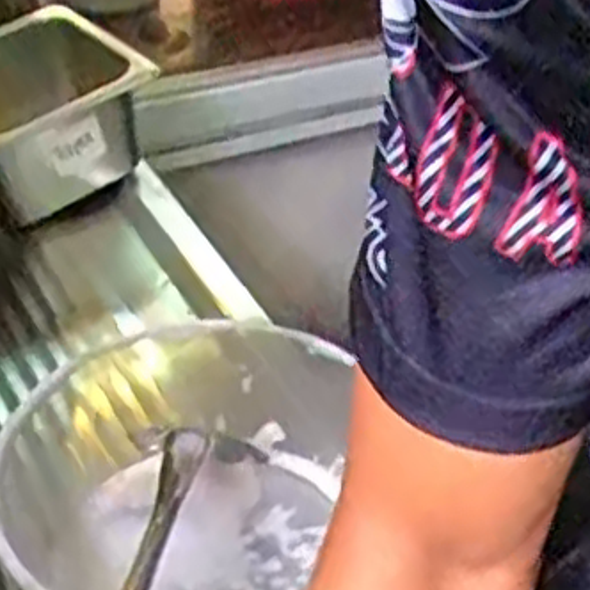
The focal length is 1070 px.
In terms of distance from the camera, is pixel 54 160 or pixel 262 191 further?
pixel 262 191

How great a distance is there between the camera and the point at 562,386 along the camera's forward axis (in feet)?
1.002

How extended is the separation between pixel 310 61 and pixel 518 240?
3.036 feet

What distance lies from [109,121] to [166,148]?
8.95 inches

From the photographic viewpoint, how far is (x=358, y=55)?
121.2cm

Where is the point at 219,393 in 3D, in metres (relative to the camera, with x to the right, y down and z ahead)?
(-0.067, 0.088, 0.957)

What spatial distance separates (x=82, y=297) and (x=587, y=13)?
0.728 meters

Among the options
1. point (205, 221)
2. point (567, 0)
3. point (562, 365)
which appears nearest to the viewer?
point (567, 0)

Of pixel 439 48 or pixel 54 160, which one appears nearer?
pixel 439 48

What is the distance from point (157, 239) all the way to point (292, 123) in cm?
26.7

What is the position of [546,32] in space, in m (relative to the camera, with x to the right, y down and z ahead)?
(0.059, -0.061, 0.252)

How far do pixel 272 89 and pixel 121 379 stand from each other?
0.399 meters

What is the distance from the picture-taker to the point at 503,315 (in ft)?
0.968

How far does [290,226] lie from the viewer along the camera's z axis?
1.240 meters

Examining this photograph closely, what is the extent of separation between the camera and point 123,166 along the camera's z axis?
0.907m

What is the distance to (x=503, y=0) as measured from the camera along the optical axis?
251 mm

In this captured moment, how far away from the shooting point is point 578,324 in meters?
0.293

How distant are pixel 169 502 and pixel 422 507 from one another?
24.7 centimetres

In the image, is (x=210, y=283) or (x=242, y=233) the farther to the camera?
(x=242, y=233)

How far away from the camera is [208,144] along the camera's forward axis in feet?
3.668

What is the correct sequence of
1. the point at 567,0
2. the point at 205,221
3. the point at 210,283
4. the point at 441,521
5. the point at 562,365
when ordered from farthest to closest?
1. the point at 205,221
2. the point at 210,283
3. the point at 441,521
4. the point at 562,365
5. the point at 567,0

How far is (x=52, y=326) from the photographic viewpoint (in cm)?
89.7

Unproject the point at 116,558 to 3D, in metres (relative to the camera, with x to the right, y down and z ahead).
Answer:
(-0.111, 0.164, 0.666)
